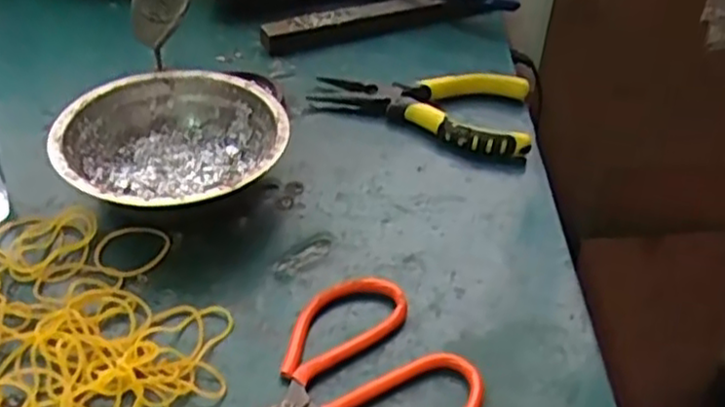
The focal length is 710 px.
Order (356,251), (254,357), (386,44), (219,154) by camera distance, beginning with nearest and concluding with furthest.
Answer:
(254,357) → (356,251) → (219,154) → (386,44)

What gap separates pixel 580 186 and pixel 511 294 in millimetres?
489

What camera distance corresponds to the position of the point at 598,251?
86.3 centimetres

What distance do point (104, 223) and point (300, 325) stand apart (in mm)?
130

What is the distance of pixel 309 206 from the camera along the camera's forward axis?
0.411 m

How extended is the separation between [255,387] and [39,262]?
14.1 cm

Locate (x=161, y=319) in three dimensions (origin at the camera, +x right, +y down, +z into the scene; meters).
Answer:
(-0.098, 0.057, 0.343)

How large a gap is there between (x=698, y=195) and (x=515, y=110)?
426 millimetres

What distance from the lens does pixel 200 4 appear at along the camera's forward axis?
0.574 meters

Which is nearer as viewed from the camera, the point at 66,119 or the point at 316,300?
the point at 316,300

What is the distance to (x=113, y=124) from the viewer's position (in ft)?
1.396

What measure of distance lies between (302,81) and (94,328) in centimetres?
23.7

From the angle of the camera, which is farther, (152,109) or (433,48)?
(433,48)

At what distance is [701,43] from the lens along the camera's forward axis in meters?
0.679

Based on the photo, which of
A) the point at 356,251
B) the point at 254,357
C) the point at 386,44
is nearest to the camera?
the point at 254,357

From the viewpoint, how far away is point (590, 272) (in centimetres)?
88.9

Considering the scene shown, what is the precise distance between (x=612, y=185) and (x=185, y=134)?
547 millimetres

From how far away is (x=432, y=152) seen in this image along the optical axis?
0.456 meters

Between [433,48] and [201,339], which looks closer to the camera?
[201,339]

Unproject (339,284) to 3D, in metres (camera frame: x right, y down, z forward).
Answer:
(-0.012, 0.041, 0.356)

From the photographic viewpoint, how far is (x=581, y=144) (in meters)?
0.832

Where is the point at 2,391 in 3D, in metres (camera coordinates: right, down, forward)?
(-0.155, 0.081, 0.304)

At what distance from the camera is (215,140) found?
1.433ft
